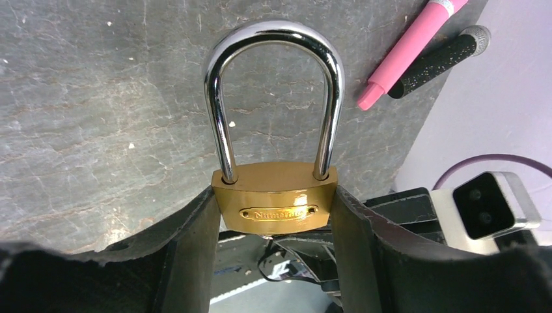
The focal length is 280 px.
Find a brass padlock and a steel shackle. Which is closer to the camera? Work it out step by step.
Brass padlock: at (275, 202), depth ≈ 12.7 cm
Steel shackle: at (254, 34), depth ≈ 8.6 cm
Depths: 8.6 < 12.7
Closer to the camera: steel shackle
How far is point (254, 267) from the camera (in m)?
0.45
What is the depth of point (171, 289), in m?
0.07
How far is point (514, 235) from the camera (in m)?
0.19
